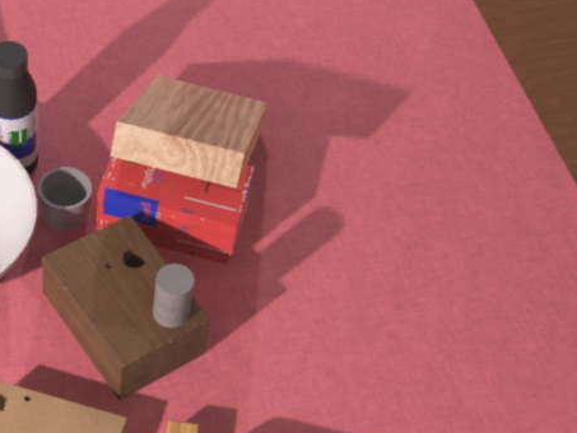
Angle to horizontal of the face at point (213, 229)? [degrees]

about 90 deg

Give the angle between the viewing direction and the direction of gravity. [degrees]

about 37 deg

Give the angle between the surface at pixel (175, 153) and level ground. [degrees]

about 57 deg

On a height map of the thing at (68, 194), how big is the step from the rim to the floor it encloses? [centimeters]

about 3.3 cm

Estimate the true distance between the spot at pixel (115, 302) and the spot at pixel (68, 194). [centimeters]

about 15.6 cm

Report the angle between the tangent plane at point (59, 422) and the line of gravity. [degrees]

about 90 deg

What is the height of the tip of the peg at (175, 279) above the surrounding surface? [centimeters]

about 4.7 cm

